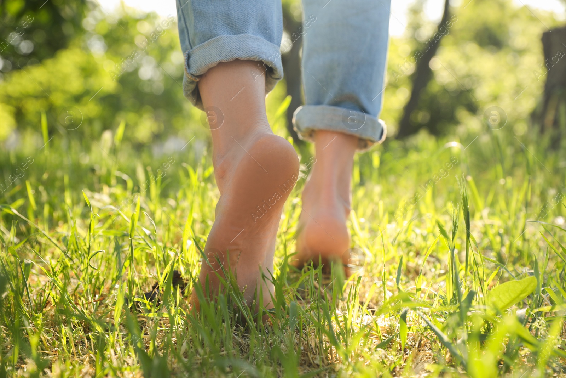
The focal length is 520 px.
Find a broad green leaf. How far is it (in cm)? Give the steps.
Location: (511, 292)
Edges: (488, 303), (536, 281)
Size in pixels = sqrt((536 - 488)^2 + (303 - 281)^2) = 53 px
Real size ≈ 5.9 cm
Depth = focal length * real size / size in pixels = 520 * 5.9 / 53 = 57.9 cm
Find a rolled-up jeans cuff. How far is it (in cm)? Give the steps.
Location: (229, 54)
Edges: (185, 69), (279, 52)
Size in pixels = sqrt((279 - 185)^2 + (69 - 52)^2) = 96 px
Real size ≈ 13.2 cm
Depth = focal length * real size / size in pixels = 520 * 13.2 / 96 = 71.5 cm
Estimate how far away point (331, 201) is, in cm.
91.0
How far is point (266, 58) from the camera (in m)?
0.728
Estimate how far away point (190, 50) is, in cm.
73.3
